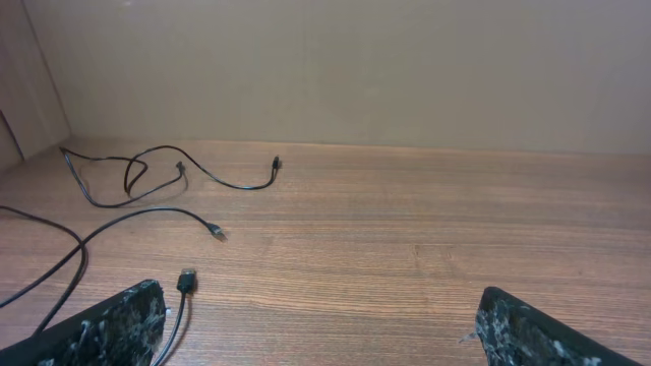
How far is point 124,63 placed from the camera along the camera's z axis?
57.4 cm

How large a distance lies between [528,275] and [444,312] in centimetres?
11.2

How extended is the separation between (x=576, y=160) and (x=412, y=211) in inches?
14.36

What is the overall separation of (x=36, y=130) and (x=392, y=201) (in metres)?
0.621

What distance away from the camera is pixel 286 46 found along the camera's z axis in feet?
1.786

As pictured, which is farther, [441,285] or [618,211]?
[618,211]

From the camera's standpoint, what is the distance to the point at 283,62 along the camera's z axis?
0.557m

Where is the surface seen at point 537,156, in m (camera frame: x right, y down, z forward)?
(0.378, -0.050, 0.585)

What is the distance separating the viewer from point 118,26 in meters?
0.545

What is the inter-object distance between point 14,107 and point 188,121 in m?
0.264

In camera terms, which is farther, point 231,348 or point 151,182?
point 151,182

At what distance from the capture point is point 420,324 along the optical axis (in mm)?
285

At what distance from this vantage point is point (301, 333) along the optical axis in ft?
0.908

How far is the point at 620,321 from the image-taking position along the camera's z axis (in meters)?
0.290

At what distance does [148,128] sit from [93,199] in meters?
0.227

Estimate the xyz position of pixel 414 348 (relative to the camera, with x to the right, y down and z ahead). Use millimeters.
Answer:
(72, 133, 266)

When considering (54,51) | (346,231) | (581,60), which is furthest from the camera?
(54,51)

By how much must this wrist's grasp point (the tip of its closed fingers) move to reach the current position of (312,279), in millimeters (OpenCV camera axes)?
(-12, 61, 235)

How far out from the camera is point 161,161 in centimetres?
55.0

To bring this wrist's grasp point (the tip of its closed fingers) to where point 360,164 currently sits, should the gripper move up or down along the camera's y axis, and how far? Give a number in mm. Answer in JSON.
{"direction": "up", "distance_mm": 67}

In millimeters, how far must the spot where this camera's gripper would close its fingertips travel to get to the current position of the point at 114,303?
52

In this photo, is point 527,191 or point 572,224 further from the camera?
point 527,191

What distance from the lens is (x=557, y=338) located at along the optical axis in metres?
0.065

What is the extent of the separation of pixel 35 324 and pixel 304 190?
1.029 feet

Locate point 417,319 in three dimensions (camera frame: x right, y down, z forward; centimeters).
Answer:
(8.1, 12.0, 29.0)

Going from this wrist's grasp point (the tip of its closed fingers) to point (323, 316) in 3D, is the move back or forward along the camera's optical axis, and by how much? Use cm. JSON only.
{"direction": "forward", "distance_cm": 19.7}

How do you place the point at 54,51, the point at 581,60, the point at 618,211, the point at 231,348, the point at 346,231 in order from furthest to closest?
the point at 54,51
the point at 581,60
the point at 618,211
the point at 346,231
the point at 231,348
